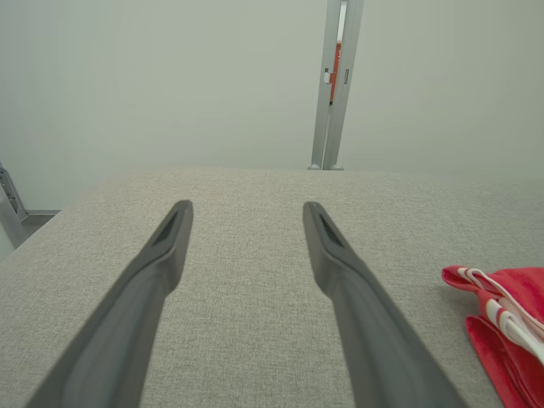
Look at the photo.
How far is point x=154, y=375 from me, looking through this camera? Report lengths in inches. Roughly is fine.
About 8 in.

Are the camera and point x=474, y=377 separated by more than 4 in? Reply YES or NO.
YES.

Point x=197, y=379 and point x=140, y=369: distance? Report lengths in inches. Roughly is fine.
About 6 in.

